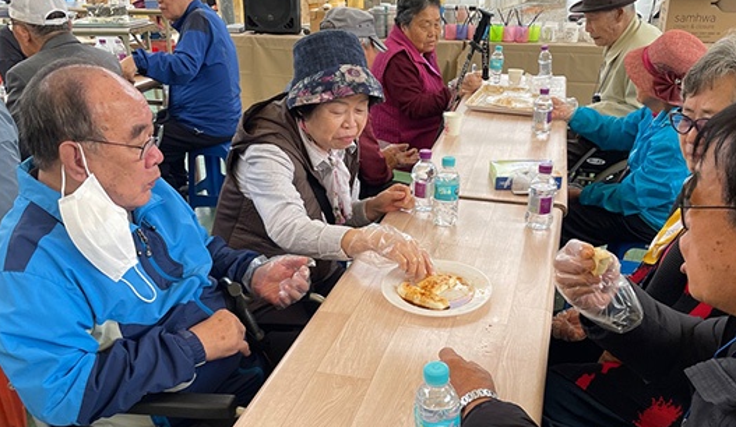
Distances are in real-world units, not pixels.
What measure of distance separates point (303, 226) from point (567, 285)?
86 cm

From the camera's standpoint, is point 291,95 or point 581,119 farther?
point 581,119

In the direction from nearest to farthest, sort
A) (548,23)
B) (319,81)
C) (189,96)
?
(319,81) → (189,96) → (548,23)

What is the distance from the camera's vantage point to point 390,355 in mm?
1453

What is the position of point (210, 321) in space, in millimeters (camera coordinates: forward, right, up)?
(1640, -419, -288)

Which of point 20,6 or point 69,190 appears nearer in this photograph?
point 69,190

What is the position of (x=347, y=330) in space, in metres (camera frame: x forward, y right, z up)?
(1.57, -0.05, -0.30)

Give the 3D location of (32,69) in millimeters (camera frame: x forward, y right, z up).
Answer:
(3263, -1738, 749)

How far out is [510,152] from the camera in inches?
115

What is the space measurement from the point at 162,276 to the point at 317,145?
2.56 feet

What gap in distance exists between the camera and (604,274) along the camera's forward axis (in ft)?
5.10

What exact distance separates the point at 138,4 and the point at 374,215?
5974 millimetres

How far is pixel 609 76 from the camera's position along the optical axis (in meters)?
3.78

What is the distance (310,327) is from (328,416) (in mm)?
346

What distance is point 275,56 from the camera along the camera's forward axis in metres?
5.54

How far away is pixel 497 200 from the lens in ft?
7.81

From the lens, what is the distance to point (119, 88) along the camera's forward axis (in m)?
1.54

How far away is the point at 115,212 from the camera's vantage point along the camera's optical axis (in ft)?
4.85

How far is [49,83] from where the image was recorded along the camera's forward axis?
147cm

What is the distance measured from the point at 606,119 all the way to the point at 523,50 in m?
1.94

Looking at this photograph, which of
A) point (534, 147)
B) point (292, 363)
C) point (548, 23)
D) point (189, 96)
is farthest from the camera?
point (548, 23)

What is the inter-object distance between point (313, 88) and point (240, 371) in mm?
947

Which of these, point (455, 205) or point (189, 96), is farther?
point (189, 96)
